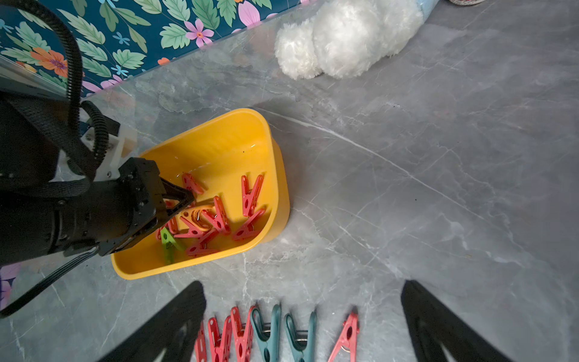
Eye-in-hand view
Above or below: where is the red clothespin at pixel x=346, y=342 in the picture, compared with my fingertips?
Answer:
below
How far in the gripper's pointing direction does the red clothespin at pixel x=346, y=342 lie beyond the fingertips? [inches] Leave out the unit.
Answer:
2.0
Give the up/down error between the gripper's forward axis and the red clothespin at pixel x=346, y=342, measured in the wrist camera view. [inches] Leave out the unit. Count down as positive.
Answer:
5.6
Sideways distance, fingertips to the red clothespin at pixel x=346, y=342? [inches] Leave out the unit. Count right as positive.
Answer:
1.9
